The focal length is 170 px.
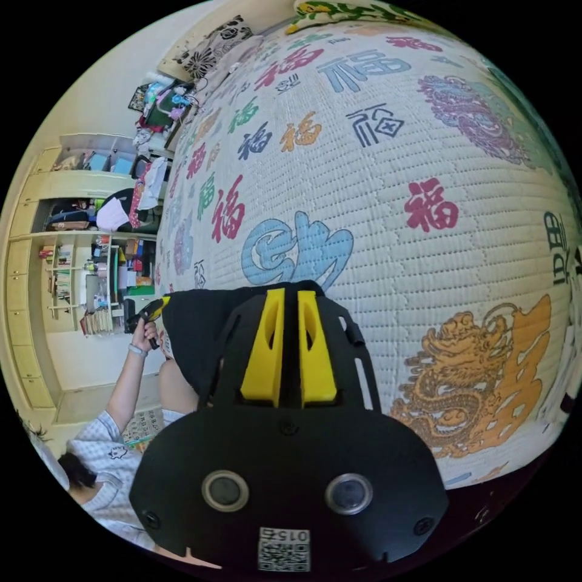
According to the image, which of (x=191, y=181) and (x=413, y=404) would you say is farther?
(x=191, y=181)

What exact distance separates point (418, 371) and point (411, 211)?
0.127 m

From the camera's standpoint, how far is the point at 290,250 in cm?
17.6

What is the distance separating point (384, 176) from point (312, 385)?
0.533ft

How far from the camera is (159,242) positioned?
0.638 meters

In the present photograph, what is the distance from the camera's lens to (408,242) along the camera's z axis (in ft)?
0.353

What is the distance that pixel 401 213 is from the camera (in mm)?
108

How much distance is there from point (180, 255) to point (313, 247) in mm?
415

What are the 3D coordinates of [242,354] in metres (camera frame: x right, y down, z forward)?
(-0.021, 0.027, 0.072)

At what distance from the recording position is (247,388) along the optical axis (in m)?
0.060

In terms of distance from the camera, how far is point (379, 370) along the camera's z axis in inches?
4.92

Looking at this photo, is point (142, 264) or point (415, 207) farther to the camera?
point (142, 264)

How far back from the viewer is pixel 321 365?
68 millimetres

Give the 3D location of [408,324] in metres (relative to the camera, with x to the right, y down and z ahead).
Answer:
(0.093, 0.023, 0.111)

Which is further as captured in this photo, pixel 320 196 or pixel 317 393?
pixel 320 196

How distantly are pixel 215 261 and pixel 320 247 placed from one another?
0.198 m

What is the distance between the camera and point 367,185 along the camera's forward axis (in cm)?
12.2

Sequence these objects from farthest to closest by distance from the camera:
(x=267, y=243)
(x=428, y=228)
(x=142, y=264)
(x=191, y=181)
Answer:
1. (x=142, y=264)
2. (x=191, y=181)
3. (x=267, y=243)
4. (x=428, y=228)

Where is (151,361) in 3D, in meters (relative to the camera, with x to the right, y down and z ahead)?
(-2.115, 1.043, 1.999)

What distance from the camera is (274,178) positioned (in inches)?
7.25

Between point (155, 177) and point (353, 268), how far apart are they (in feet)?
4.824

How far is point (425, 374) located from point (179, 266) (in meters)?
0.544

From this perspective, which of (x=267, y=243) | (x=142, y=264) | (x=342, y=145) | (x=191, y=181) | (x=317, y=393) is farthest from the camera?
(x=142, y=264)
